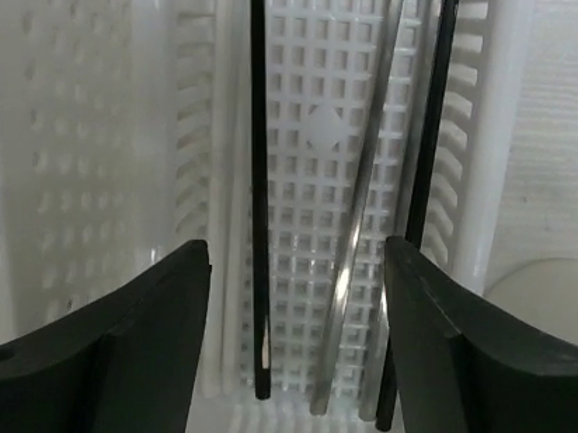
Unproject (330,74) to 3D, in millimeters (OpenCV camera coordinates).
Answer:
(14, -48, 184)

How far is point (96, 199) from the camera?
14.4 cm

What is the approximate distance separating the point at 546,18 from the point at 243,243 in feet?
0.428

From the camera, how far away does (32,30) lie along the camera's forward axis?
0.108m

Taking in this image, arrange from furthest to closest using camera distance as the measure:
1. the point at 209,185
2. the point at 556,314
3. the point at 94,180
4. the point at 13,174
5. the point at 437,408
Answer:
the point at 209,185 > the point at 556,314 > the point at 94,180 > the point at 13,174 > the point at 437,408

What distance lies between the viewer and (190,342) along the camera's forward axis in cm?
12.5

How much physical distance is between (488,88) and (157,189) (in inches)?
3.94

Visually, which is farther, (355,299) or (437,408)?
(355,299)

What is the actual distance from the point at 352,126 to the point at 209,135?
50mm

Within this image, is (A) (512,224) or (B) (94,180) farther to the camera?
(A) (512,224)

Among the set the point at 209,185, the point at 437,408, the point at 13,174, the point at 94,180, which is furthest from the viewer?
the point at 209,185

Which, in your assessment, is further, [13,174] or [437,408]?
[13,174]

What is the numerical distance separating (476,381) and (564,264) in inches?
6.11

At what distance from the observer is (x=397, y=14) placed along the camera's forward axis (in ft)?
0.570

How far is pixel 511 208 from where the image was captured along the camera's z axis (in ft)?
0.648

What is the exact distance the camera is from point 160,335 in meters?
0.103

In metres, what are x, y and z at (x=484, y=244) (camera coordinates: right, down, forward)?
(0.057, 0.008, 0.161)

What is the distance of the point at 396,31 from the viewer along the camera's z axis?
0.176 m

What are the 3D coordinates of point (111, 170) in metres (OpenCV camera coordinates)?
(-0.047, -0.013, 0.150)

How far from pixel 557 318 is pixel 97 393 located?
14.1 centimetres

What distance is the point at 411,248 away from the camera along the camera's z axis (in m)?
0.130

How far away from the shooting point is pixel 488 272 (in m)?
0.207

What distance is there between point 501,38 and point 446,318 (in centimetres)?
8.8
